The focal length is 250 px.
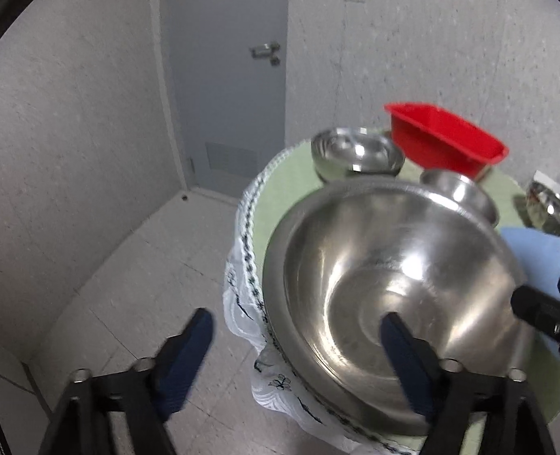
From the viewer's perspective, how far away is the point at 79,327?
1.238 meters

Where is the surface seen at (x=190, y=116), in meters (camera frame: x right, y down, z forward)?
(-0.651, -0.804, 1.666)

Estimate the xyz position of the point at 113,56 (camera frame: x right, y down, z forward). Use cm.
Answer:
(-110.6, -113.4, 113.6)

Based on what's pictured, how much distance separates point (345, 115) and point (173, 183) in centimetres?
165.4

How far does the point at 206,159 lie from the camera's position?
1.886 meters

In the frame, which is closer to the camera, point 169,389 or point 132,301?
point 169,389

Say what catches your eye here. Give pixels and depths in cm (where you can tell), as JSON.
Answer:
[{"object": "red plastic basin", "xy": [442, 137]}, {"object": "grey door", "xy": [227, 76], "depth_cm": 131.5}, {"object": "white lace cloth", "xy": [248, 287]}, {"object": "big steel bowl", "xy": [393, 287]}, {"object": "blue tray", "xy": [538, 250]}]

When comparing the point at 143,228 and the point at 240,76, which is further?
the point at 143,228

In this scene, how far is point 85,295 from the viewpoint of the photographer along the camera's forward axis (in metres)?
1.416

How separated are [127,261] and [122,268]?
0.247 ft

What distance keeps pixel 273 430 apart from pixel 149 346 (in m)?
0.820

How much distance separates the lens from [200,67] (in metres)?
1.349

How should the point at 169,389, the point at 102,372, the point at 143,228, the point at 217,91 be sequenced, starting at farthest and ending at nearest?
the point at 143,228, the point at 217,91, the point at 102,372, the point at 169,389

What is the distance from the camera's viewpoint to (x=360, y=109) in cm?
102.8

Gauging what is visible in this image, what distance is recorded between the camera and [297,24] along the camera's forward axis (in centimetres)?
90.4

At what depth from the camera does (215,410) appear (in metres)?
0.992

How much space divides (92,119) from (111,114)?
0.149 m

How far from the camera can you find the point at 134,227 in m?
1.901
